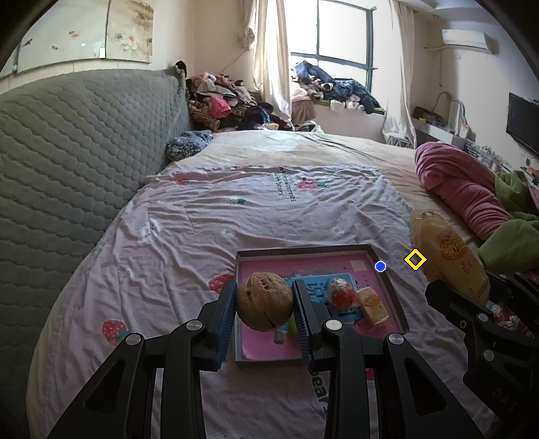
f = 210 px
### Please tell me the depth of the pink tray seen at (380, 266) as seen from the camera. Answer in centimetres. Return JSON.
{"result_cm": 39.4}

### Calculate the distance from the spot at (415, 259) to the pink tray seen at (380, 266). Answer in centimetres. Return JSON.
{"result_cm": 14.2}

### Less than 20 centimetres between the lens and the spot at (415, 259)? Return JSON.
{"result": false}

